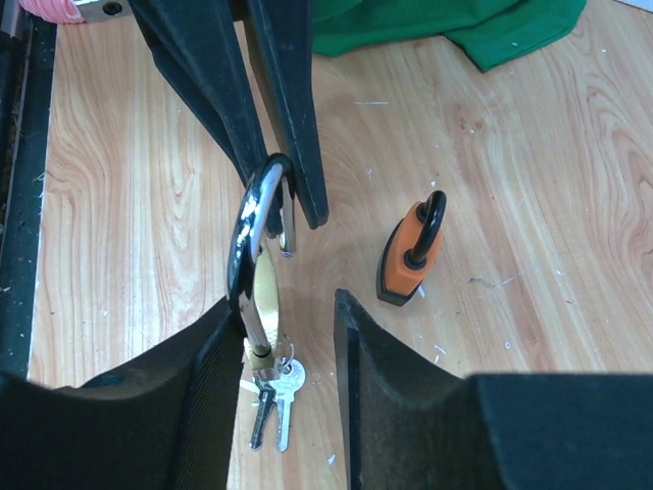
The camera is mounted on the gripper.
What is the depth value of the spot at pixel (293,376)? A rough figure will do. Answer: 223 mm.
depth of the spot at pixel (478,227)
A rough figure will do. Answer: 267 mm.
What depth does the camera see the spot at pixel (16,168) at? A rough figure will do. Answer: 267 mm.
Quick one: depth of the spot at pixel (134,134)? A rough figure will do. Answer: 275 mm.
Is the camera closer to the spot at pixel (228,61) than to the spot at pixel (322,214)? Answer: Yes.
Please compute the straight-line distance between the spot at pixel (478,227) and the spot at pixel (322,214). A rough figure will do. Answer: 166 mm.
Estimate the distance from the camera to the spot at pixel (369,123). A rough figure will do. Answer: 291 mm.
